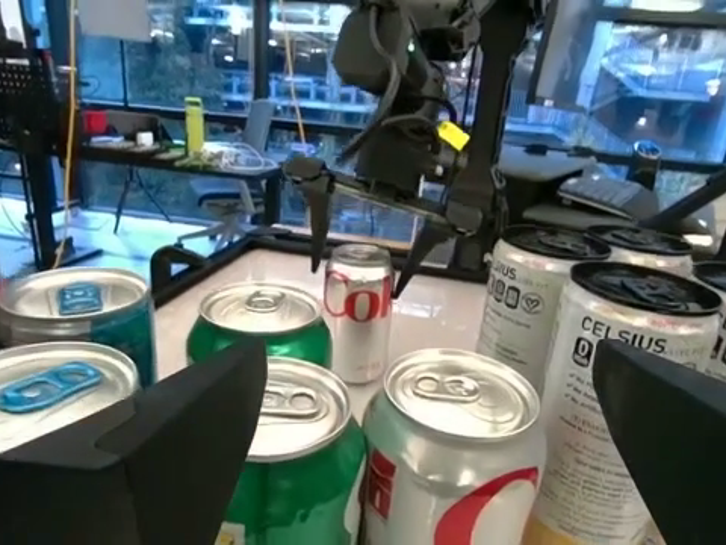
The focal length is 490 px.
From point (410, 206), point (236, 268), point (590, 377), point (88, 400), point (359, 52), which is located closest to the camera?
point (88, 400)

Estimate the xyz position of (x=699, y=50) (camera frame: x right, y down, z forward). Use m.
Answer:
(2.086, -1.374, 2.982)

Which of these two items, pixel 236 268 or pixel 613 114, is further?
pixel 613 114

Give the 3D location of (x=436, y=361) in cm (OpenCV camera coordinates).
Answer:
(2.9, 3.5, 19.3)

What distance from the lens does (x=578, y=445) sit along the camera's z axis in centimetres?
19.8

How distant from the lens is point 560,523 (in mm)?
213

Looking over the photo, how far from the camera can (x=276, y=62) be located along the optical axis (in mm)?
3377

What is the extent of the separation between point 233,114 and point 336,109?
742 mm

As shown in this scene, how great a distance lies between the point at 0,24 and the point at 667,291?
8.206 ft

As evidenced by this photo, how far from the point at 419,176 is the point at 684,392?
339 mm

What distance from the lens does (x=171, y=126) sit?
8.836 ft

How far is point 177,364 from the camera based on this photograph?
0.478 metres

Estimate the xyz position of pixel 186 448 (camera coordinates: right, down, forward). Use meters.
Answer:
(-0.026, 0.026, 0.073)

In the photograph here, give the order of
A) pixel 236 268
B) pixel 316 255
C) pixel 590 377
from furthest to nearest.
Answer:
pixel 236 268 → pixel 316 255 → pixel 590 377

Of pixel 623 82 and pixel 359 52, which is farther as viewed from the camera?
pixel 623 82

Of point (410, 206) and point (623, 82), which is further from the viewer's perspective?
point (623, 82)

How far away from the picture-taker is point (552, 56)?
0.904 m

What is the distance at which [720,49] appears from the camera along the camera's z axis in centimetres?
296.5

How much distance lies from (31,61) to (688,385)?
259.9 centimetres

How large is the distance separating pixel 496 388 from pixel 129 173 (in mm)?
3844

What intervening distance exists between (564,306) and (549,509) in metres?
0.094

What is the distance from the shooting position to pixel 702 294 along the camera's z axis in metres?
0.192

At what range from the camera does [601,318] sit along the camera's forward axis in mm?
182
